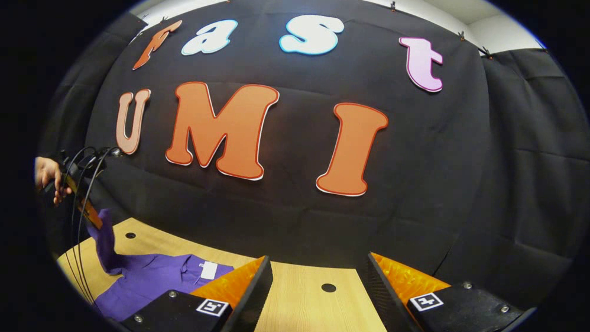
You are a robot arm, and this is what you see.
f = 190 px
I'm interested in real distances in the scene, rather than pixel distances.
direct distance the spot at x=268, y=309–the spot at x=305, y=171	47.4cm
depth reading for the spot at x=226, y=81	48.6cm
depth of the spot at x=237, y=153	52.4cm
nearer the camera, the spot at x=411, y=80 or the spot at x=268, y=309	the spot at x=268, y=309
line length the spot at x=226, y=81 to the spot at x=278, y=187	39.7cm
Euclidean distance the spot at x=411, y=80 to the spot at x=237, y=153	59.1cm
